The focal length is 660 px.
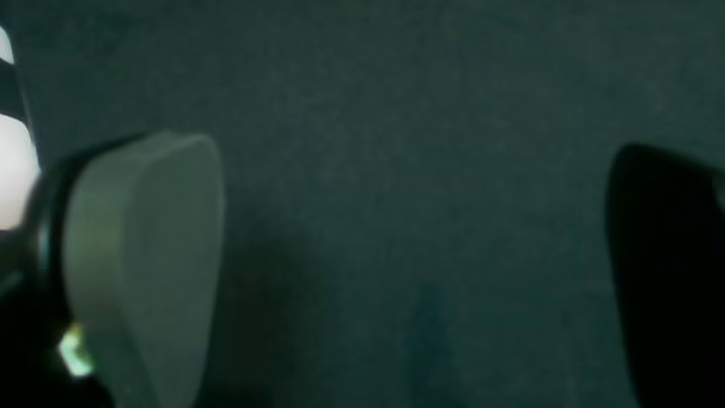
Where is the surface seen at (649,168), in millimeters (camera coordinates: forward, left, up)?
(89, -40, 5)

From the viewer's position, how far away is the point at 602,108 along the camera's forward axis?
23.7 centimetres

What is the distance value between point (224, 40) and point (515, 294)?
0.419 ft

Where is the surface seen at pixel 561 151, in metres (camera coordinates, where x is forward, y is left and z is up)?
(0.233, -0.072, 0.019)

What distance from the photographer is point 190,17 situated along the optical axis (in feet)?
0.670

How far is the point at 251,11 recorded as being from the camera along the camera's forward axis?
0.209 metres

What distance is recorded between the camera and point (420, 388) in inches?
8.61

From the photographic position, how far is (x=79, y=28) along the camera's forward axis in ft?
0.646

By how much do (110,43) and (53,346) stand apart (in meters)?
0.141

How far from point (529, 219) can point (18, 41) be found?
0.167 metres

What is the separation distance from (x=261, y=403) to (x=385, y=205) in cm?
7.5

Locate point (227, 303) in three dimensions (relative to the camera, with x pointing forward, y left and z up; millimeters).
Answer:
(205, 41, -31)

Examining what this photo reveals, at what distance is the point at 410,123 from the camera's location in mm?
220

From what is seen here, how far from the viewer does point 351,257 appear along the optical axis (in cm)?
21.4

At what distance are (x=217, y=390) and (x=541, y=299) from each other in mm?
115

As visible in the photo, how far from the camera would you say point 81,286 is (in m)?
0.075

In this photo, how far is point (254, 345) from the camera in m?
0.206

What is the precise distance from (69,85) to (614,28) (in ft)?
0.603
